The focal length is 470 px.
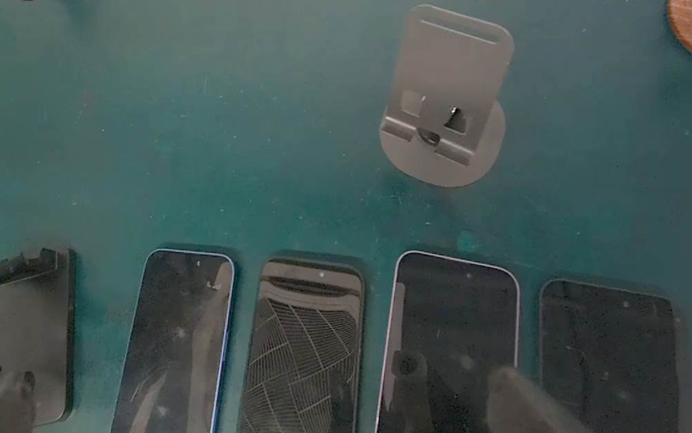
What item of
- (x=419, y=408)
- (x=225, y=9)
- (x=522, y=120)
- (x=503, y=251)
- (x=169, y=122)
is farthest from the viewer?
(x=225, y=9)

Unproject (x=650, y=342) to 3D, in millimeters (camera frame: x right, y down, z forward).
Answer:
(162, 60, 309)

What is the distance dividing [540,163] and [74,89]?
1.310ft

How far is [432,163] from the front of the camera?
350mm

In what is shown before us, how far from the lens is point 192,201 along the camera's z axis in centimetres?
35.7

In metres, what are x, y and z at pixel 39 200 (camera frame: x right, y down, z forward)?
(-0.266, -0.011, 0.369)

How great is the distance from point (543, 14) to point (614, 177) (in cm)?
12.8

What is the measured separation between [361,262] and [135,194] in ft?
0.61

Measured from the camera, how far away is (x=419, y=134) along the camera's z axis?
304 millimetres

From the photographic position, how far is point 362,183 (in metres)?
0.35

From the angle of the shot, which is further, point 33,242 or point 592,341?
point 33,242

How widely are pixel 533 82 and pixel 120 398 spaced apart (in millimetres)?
357

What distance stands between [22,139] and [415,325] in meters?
0.37

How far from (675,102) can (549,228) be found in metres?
0.12

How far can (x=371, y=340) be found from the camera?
0.32 meters

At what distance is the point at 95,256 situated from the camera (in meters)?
0.35

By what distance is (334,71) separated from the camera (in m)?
0.38

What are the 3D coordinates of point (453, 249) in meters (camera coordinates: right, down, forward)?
(0.067, 0.017, 0.334)

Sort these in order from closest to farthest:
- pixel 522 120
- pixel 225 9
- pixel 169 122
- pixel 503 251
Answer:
pixel 503 251 → pixel 522 120 → pixel 169 122 → pixel 225 9

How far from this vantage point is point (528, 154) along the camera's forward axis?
347 millimetres

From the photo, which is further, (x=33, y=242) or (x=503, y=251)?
(x=33, y=242)

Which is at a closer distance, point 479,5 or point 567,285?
point 567,285

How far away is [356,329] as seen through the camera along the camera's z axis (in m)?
0.32
